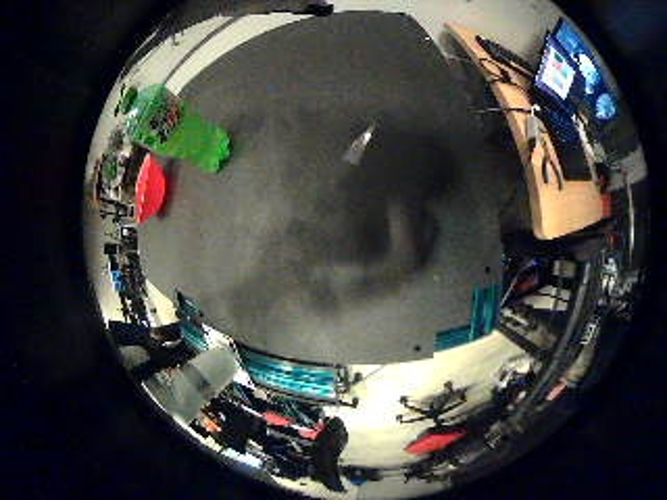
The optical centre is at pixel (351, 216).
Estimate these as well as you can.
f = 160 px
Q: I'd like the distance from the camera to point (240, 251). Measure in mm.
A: 175 mm
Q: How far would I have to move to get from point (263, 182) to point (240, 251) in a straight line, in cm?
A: 9.9 cm
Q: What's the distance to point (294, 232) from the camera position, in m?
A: 0.178 m
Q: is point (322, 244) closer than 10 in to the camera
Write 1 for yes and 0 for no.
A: 1
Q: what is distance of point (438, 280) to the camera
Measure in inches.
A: 6.6 in
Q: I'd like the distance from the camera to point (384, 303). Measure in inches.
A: 6.5 in
